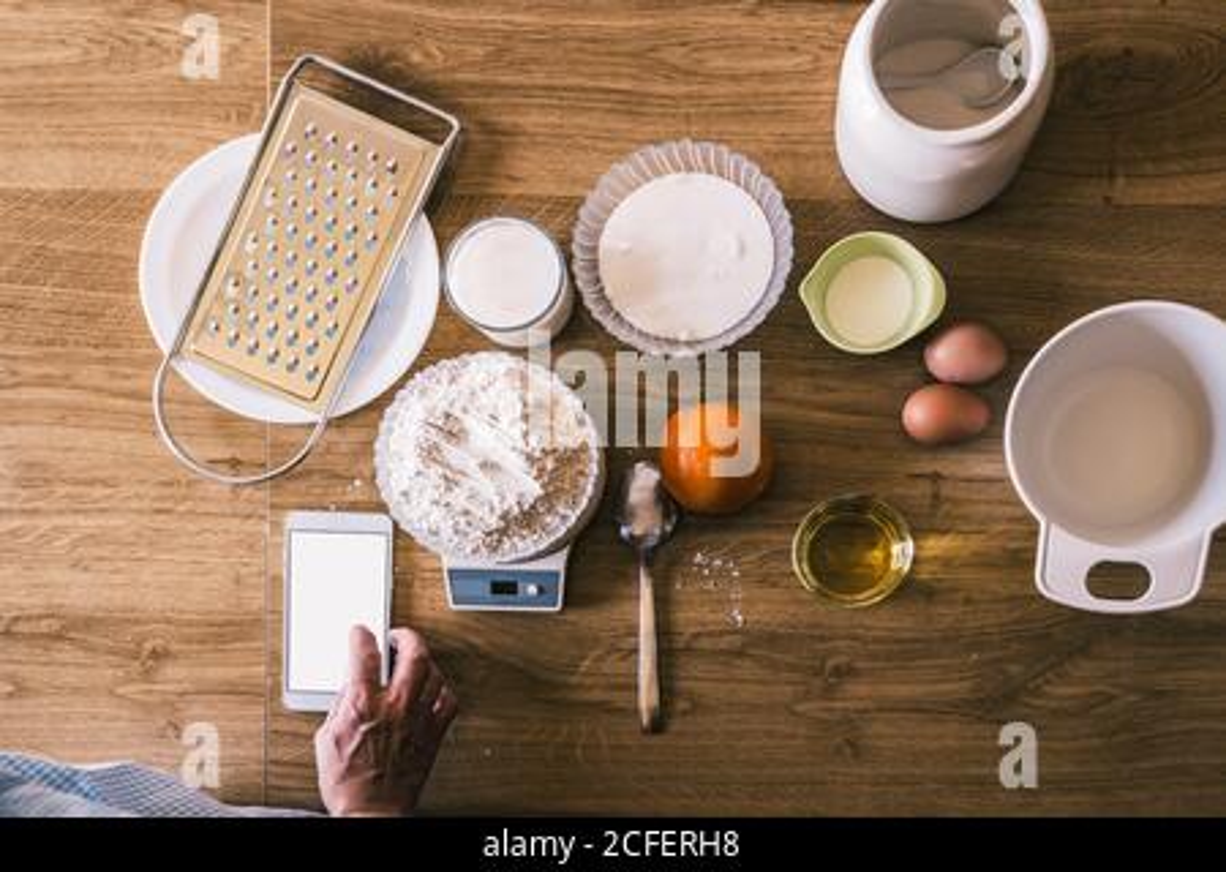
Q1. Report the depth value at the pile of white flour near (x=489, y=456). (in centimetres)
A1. Somewhere near 137.3cm.

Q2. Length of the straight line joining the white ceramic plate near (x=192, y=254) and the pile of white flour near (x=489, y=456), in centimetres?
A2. Around 27.4cm.

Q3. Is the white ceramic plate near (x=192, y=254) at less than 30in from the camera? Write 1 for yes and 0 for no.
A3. 0

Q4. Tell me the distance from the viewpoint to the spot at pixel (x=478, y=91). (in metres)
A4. 1.449m or so.

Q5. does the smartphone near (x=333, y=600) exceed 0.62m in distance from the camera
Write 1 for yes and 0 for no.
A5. 1

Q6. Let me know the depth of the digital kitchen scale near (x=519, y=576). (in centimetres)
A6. It's roughly 141.7cm from the lens.

